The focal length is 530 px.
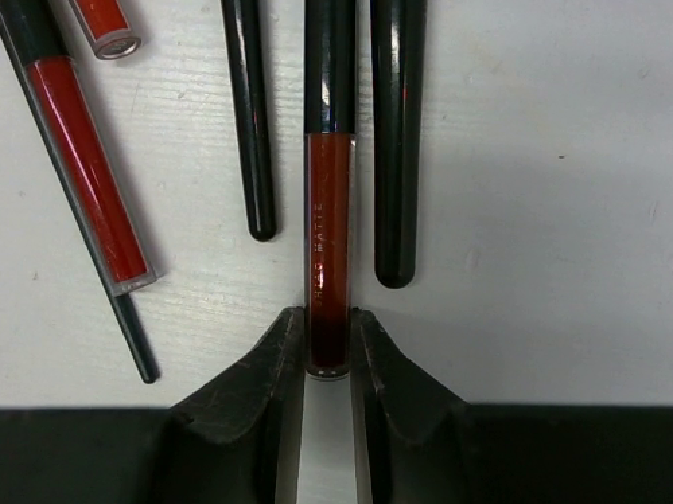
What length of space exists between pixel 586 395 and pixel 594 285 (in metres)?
0.031

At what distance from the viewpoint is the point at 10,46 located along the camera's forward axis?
14.1 centimetres

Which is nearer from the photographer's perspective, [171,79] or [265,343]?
[265,343]

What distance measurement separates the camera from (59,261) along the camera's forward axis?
155mm

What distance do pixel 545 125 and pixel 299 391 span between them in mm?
91

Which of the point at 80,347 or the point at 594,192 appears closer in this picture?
the point at 594,192

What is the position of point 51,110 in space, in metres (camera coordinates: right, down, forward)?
(-0.075, -0.037, 0.138)

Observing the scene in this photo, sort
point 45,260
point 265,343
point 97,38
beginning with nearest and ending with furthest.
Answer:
point 265,343, point 97,38, point 45,260

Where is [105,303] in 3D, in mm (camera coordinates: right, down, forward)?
(-69, 15, 156)

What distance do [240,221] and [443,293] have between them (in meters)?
0.060

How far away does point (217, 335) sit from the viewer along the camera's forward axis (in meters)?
0.154

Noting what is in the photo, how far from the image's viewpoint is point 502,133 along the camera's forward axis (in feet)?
0.452

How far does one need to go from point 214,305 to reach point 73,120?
0.063 m

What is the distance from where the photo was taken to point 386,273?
0.140 metres

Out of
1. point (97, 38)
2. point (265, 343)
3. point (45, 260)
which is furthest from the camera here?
point (45, 260)

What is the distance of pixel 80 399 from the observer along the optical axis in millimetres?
162

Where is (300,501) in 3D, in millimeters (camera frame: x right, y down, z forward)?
(-11, 76, 161)

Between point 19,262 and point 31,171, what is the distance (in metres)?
0.028

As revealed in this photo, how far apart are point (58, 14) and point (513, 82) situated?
4.90 inches

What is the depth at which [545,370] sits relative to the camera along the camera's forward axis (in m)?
0.146

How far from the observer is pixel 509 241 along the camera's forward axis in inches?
5.59

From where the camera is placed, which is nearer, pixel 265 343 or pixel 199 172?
pixel 265 343

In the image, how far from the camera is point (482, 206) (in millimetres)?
141
